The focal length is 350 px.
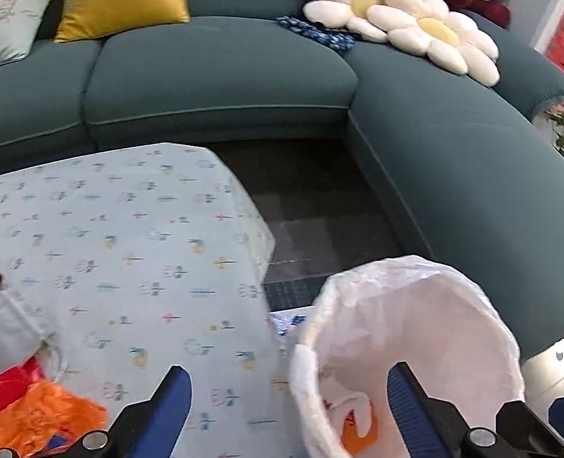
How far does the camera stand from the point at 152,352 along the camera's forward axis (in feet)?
0.934

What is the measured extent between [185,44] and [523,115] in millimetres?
1221

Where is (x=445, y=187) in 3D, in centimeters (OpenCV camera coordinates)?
(31.3, -8.6, 62.9)

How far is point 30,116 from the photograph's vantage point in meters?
0.655

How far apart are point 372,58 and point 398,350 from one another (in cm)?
86.0

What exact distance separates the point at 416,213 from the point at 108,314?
581 millimetres

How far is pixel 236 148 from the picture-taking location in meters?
1.190

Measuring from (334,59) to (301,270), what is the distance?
59.8 centimetres

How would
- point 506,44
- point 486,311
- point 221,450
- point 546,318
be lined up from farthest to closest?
point 506,44
point 546,318
point 486,311
point 221,450

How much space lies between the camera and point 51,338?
271 mm

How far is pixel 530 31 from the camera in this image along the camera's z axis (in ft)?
3.859

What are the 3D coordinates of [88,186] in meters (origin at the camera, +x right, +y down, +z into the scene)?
(-0.248, -0.061, 0.405)

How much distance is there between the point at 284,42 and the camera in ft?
2.992

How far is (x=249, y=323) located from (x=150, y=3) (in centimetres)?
102.4

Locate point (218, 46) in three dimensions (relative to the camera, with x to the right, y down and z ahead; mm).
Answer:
(-166, -489, 840)

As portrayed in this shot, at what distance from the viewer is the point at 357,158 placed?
0.925 m

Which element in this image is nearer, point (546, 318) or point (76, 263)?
point (76, 263)

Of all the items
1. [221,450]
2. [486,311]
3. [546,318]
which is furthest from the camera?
[546,318]

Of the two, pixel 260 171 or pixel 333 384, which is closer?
pixel 333 384

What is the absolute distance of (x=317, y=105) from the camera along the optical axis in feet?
2.908

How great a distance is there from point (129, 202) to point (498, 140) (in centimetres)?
81.8

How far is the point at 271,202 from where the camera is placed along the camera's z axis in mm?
1068

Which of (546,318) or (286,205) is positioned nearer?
(546,318)
